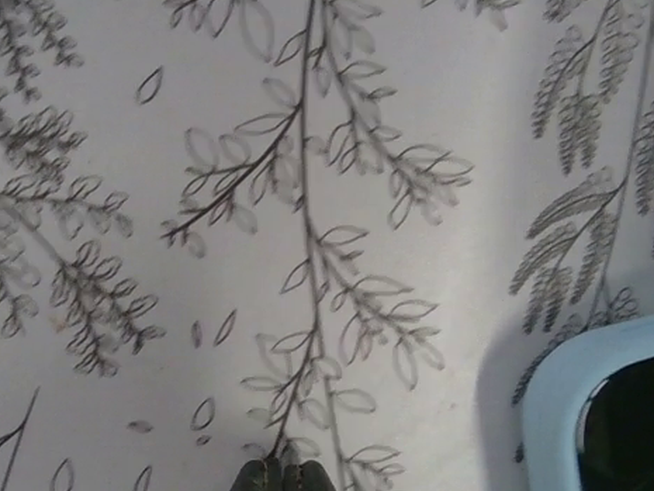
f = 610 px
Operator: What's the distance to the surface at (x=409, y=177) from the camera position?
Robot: 9.7 cm
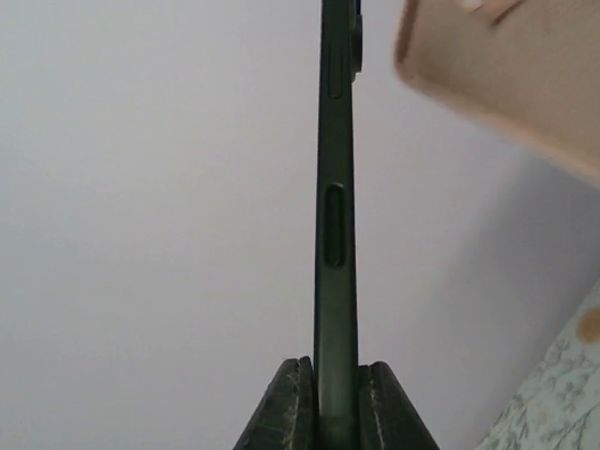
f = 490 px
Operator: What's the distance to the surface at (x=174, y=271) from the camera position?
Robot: 45.0 cm
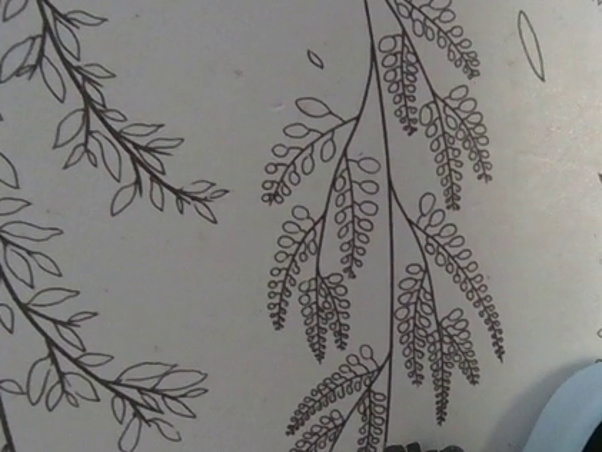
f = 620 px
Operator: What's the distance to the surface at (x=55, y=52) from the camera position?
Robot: 8.9 cm
